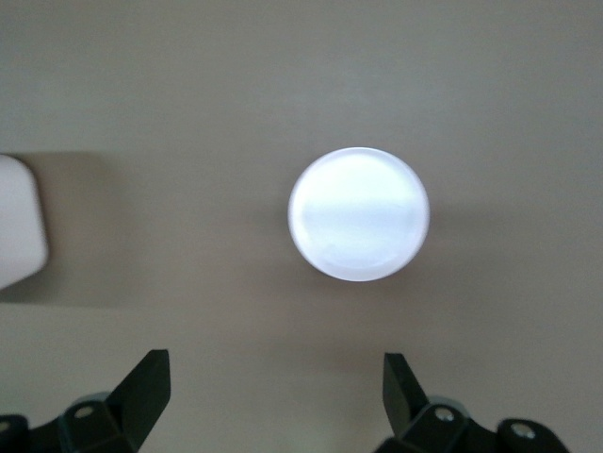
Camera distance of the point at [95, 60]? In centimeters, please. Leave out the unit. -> 52.8
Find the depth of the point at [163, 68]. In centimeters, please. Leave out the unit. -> 51.7
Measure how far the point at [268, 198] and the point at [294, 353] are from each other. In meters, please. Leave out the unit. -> 0.242
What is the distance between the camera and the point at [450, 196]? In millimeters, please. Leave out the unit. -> 490
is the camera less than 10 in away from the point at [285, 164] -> nope
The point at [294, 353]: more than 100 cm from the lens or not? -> nope
